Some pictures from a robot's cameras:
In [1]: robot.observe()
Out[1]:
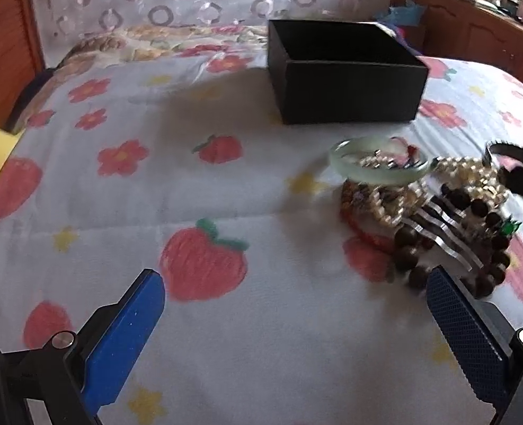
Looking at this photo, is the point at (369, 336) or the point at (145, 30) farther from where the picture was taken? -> The point at (145, 30) is further.
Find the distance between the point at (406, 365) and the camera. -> Somewhere near 13.4 cm.
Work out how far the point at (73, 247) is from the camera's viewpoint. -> The camera is 18.0 cm from the point at (73, 247).
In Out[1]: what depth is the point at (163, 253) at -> About 18.0 cm.
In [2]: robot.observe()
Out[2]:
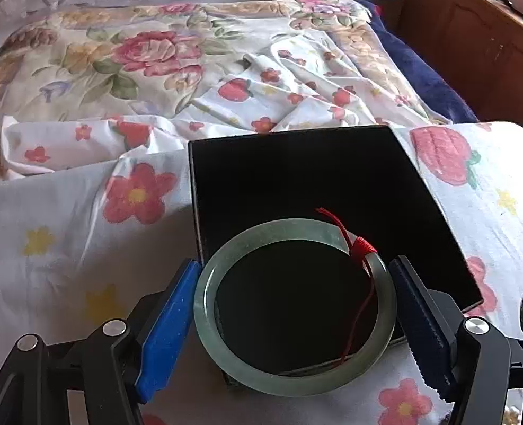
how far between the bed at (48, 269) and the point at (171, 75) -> About 67.9 cm, straight-line.
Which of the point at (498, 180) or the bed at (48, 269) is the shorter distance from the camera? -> The nearer one is the bed at (48, 269).
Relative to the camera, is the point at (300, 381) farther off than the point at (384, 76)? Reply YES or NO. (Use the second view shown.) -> NO
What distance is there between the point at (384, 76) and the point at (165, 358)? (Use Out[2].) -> Straight line: 92.5 cm.
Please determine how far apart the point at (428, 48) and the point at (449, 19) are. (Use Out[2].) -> It comes to 21.4 cm.
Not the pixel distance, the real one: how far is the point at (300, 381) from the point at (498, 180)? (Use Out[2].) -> Best guess: 28.8 cm.
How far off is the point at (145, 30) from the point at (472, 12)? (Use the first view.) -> 162.2 cm or so.
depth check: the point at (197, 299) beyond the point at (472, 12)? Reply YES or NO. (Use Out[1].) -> NO
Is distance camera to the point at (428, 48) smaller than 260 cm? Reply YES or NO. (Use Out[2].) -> YES
